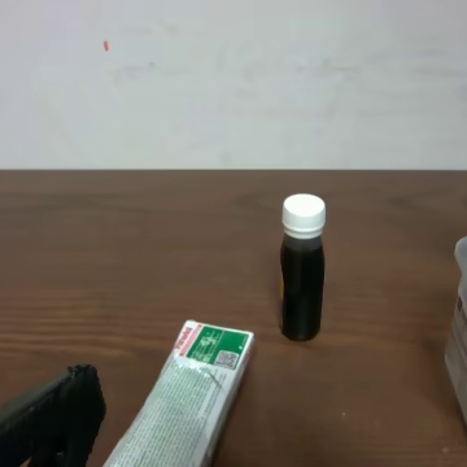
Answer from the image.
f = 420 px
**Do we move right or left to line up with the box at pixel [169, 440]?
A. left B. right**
A. left

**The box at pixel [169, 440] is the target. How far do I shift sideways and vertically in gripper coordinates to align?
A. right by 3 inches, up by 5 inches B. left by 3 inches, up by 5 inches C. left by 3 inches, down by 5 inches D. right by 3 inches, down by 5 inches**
C. left by 3 inches, down by 5 inches

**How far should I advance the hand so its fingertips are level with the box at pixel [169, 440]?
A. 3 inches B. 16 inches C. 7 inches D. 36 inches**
A. 3 inches

